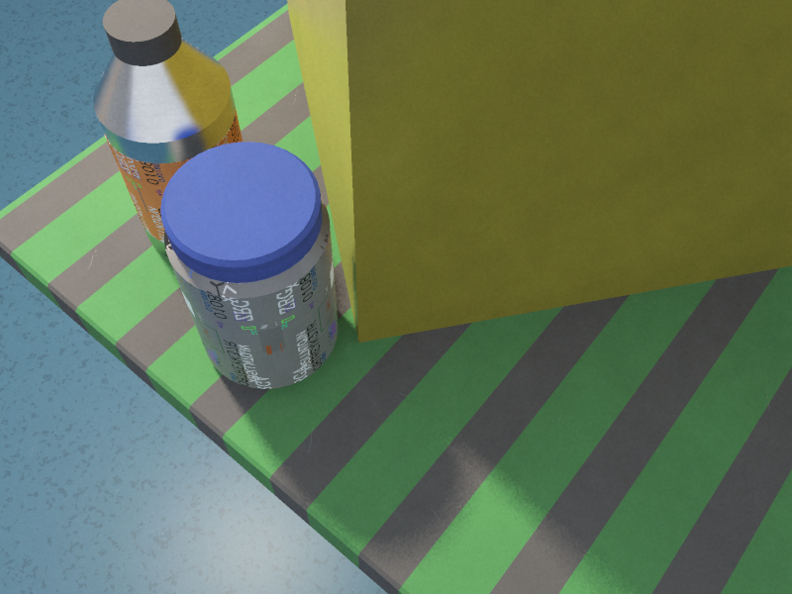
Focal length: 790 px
1. Depth reading at the jar at (253, 261)?
A: 11.9 inches
B: 5.4 inches
A
2. Checking: how far is the bottle at (158, 103) from my camera right now?
A: 52.7 inches
B: 13.5 inches
C: 26.7 inches
B
3. what depth is pixel (277, 383) at
A: 15.2 inches
B: 9.1 inches
A
4. Order pixel (345, 449) and pixel (286, 168) by distance to the camera: which is closest?
A: pixel (286, 168)
B: pixel (345, 449)
A
5. So how far away from us is pixel (381, 253) in this picture?
A: 13.6 inches
B: 7.5 inches
C: 24.6 inches
D: 4.1 inches
A
6. what depth is pixel (405, 247) at
A: 13.6 inches
B: 6.5 inches
C: 3.1 inches
D: 28.4 inches
A
7. What's the distance from my viewpoint to pixel (375, 423)?
A: 9.9 inches
B: 15.2 inches
B
8. From where this photo was taken, how far away is pixel (186, 125)?
A: 7.9 inches
B: 42.8 inches
C: 24.3 inches
D: 13.8 inches
D
